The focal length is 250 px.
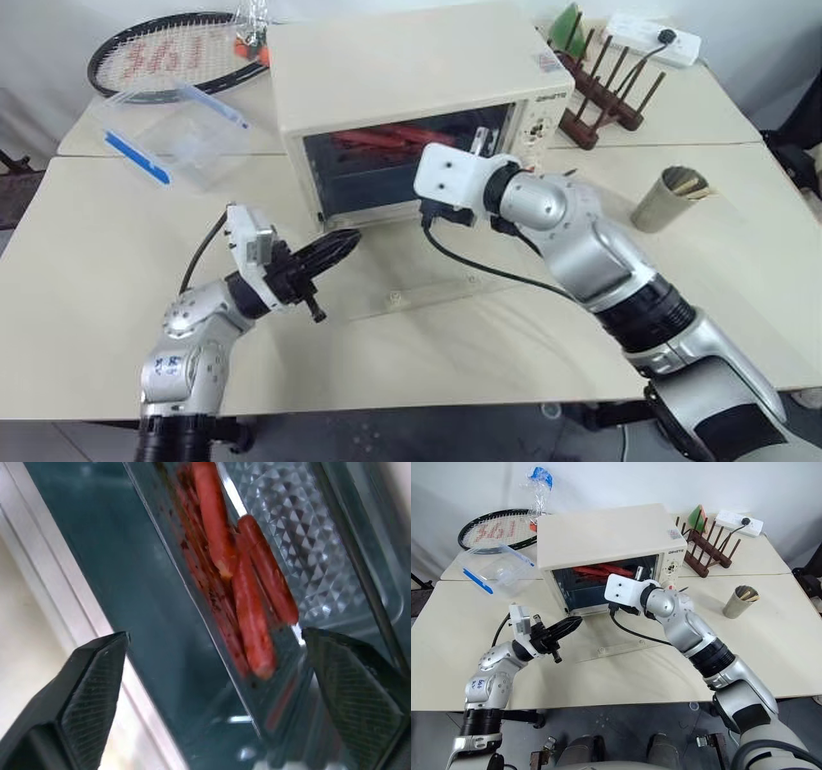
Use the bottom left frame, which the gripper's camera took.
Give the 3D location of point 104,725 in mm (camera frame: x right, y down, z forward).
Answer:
(-30, 33, 76)

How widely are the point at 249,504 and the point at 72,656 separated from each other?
0.252 meters

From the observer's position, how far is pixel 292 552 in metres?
0.264

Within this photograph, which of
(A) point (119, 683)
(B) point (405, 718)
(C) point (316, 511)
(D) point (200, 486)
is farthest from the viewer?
(C) point (316, 511)

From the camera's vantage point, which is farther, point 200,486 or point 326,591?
point 326,591

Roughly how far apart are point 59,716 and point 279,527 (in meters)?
0.262

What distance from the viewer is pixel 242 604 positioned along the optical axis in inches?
7.05

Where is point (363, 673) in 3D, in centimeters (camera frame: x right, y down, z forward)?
(4.2, 1.5, 6.5)

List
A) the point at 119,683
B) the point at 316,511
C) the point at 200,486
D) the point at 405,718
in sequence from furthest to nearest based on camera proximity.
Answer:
the point at 316,511 → the point at 200,486 → the point at 119,683 → the point at 405,718

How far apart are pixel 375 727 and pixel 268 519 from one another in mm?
243

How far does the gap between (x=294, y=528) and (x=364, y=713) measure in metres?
0.229

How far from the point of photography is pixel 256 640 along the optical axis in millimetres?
175

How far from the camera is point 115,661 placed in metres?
0.087

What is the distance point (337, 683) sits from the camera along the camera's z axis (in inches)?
3.07

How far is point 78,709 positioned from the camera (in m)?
0.061

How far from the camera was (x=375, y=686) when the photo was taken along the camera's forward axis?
0.200 feet

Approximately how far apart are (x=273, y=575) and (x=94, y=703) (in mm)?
159

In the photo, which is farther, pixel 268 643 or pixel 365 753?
pixel 268 643

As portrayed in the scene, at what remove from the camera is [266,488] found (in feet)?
0.842

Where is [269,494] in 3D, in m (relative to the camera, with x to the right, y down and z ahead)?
(0.069, -0.125, 0.258)

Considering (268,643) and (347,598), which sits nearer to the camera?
(268,643)

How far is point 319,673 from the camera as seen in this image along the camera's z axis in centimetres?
9.1
